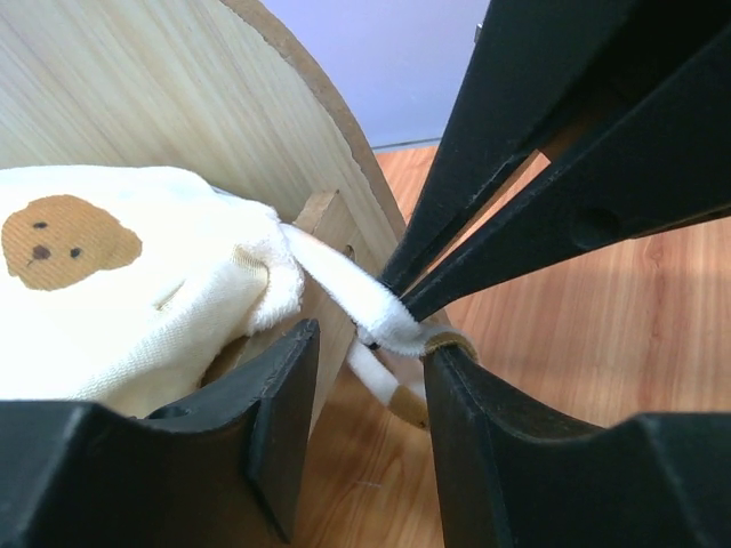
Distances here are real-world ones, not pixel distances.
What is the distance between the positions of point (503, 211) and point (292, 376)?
0.186ft

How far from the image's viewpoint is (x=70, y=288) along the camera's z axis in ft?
0.40

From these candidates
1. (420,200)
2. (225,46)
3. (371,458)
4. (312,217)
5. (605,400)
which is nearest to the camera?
(420,200)

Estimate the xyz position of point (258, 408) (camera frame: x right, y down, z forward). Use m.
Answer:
(-0.020, 0.023, 0.078)

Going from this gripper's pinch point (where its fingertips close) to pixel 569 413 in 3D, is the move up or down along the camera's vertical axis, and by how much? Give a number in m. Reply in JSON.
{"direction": "down", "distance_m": 0.044}

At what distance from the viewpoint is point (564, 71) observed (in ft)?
0.21

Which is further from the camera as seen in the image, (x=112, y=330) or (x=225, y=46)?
(x=225, y=46)

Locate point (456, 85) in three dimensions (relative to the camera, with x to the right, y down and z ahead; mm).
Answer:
(89, -206, 473)

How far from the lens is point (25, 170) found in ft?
0.55

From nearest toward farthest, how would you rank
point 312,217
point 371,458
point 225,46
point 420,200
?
1. point 420,200
2. point 225,46
3. point 312,217
4. point 371,458

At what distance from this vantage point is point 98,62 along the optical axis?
6.80 inches

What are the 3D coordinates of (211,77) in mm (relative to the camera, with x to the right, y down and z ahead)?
(-58, -73, 160)

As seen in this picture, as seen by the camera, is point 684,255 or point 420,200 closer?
point 420,200

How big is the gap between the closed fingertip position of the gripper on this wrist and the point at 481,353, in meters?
0.12

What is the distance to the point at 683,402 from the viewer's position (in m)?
0.19

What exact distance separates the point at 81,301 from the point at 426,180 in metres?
0.10

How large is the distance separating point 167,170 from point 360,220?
8.0 cm

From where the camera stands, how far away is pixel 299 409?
0.11 meters

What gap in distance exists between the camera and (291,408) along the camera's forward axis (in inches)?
3.79

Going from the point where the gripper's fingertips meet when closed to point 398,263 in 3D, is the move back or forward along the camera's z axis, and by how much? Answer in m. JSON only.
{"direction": "back", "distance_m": 0.036}

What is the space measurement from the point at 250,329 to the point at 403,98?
0.44 m

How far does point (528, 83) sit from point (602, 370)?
0.18 metres

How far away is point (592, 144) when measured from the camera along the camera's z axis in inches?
2.73

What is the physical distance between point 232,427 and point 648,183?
0.230 ft

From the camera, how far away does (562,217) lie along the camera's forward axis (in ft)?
0.26

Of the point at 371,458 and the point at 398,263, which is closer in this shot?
the point at 398,263

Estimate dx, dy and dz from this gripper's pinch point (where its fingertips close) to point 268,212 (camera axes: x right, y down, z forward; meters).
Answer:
(-0.035, -0.041, 0.004)
